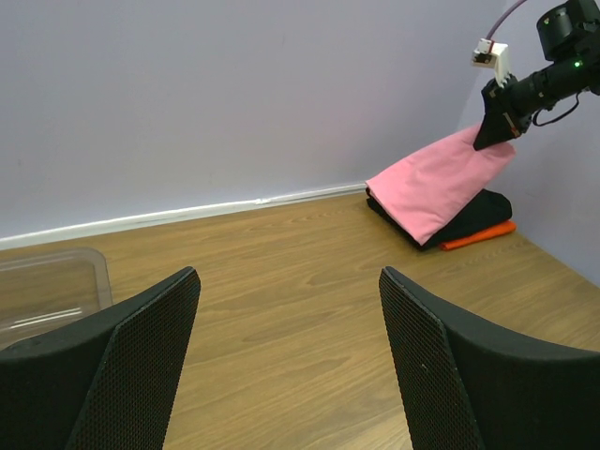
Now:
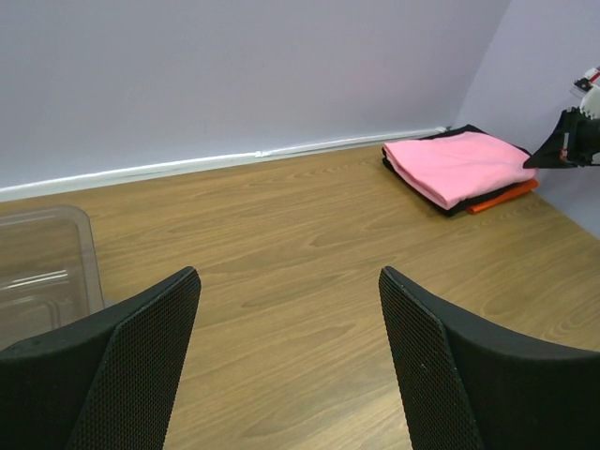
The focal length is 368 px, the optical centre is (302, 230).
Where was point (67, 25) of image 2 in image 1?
[93, 93]
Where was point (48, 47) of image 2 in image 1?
[76, 111]
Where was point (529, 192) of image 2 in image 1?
[512, 232]
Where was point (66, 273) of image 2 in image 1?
[80, 310]
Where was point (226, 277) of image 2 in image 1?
[228, 314]
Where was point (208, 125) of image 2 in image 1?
[213, 175]
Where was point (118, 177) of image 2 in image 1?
[129, 223]
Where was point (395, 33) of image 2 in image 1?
[380, 93]
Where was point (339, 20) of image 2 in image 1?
[330, 83]
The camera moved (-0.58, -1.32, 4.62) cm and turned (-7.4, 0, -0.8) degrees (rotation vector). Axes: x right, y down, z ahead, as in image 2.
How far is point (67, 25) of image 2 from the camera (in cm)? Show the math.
Match in image 1: (93, 93)
Lens distortion: small
With the camera's turn undone = (93, 93) rotated by (7.4, 0, 0.8) degrees = (83, 33)
Shift in x = 83 - 67 = 16 px
Pixels from centre = 83 - 302 = -219 px
Depth = (focal length * move right - pixels from centre * move ahead) / shift = (368 * (-0.58) - (-219) * 4.62) / 16 = (-213.44 - (-1011.78)) / 16 = 798.34 / 16 = 49.9 cm
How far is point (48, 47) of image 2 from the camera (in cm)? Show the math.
Match in image 1: (76, 111)
Lens distortion: small
With the camera's turn undone = (76, 111) rotated by (7.4, 0, 0.8) degrees = (66, 52)
Shift in x = 66 - 48 = 18 px
Pixels from centre = 66 - 302 = -236 px
Depth = (focal length * move right - pixels from centre * move ahead) / shift = (368 * (-0.58) - (-236) * 4.62) / 18 = (-213.44 - (-1090.32)) / 18 = 876.88 / 18 = 48.7 cm
